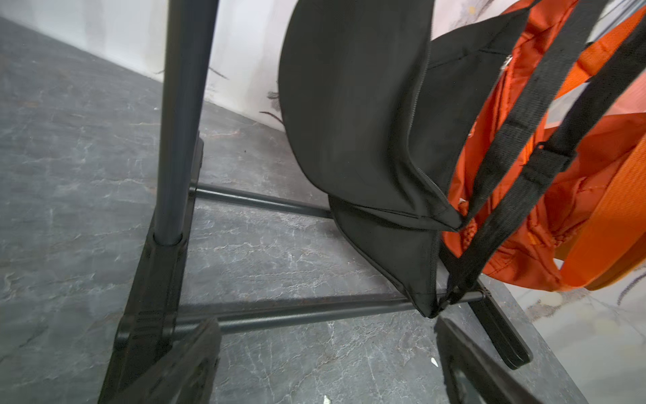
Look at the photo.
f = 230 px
[request] If I'm looking through this camera, how far away is the spot at pixel column 399, row 80? Answer in centimetres.
[reply] 22.0 centimeters
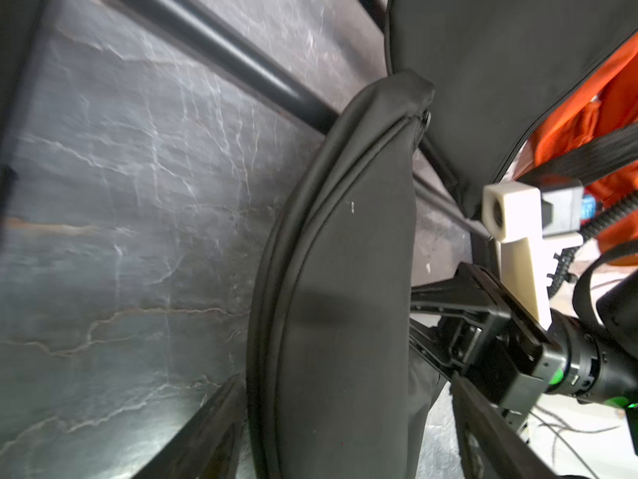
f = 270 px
[request] If I'm looking through this camera, how far away is the spot at pixel column 558, row 341? Answer in centimetres.
[reply] 15.6 centimeters
